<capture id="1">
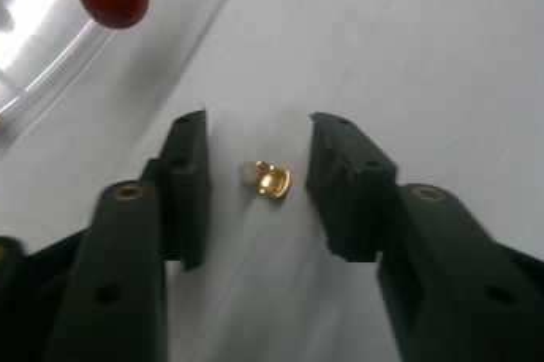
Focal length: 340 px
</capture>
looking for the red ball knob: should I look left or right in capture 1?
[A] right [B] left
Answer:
B
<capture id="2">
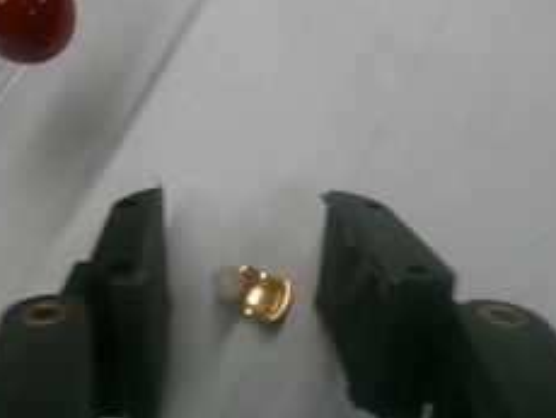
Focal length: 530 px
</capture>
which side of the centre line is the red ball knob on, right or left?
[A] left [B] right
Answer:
A
